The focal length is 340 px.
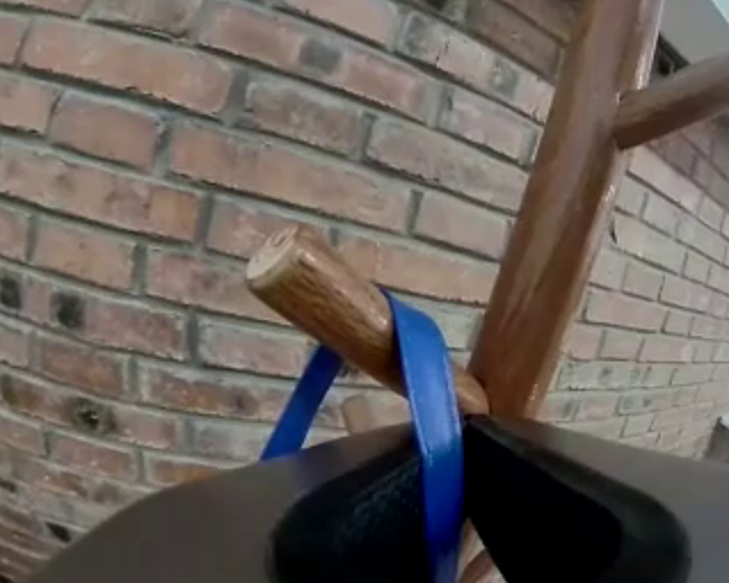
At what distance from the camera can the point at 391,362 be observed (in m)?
0.095

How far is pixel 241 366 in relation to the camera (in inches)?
14.47

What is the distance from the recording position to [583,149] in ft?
0.285

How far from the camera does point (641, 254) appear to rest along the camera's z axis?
1.395 ft

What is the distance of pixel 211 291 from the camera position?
0.339 m

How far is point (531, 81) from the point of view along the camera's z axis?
1.039ft

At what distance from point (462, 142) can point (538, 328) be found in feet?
0.926

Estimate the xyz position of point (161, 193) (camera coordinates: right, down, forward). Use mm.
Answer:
(-188, -83, 304)

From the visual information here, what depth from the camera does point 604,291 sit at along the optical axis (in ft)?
1.410

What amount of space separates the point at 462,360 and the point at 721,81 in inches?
15.54

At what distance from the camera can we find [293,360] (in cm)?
37.5

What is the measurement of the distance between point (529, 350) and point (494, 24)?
36.9 cm

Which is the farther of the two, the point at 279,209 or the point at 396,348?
the point at 279,209

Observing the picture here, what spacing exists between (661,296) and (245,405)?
658mm

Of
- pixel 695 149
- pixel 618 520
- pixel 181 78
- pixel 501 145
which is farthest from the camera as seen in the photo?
pixel 695 149

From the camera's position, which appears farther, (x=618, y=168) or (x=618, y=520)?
(x=618, y=168)

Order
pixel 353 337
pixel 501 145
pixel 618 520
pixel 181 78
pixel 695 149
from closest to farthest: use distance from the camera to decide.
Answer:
1. pixel 618 520
2. pixel 353 337
3. pixel 181 78
4. pixel 501 145
5. pixel 695 149

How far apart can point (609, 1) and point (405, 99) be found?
0.248 m

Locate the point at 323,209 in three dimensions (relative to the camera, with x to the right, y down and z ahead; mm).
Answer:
(-41, -78, 332)

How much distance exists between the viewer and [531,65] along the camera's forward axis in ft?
1.018

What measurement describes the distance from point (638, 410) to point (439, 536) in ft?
2.342

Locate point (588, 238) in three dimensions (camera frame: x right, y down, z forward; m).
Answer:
(0.074, -0.017, 0.098)

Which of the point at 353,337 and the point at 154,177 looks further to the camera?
the point at 154,177
